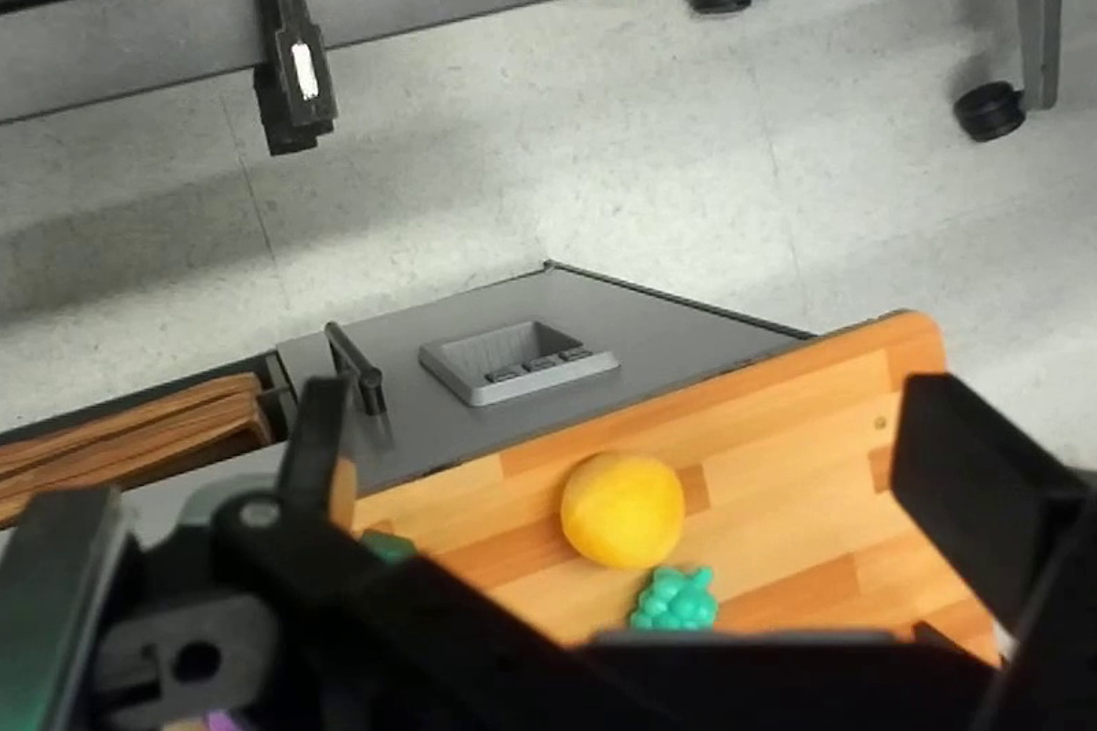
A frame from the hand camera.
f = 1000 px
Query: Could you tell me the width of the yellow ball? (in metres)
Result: My estimate is 0.069m.
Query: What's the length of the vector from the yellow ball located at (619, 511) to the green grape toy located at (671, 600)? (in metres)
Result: It comes to 0.068m.
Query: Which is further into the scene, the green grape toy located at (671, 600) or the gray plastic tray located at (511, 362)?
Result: The gray plastic tray is farther.
